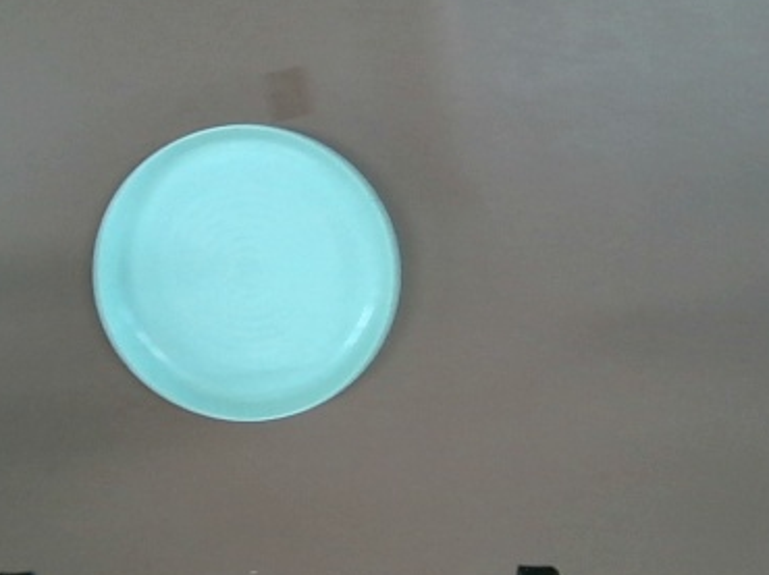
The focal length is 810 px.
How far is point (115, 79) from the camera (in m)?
0.49
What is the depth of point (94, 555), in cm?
54.5
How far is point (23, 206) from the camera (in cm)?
50.1
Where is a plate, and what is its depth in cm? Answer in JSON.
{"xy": [246, 245], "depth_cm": 50.8}
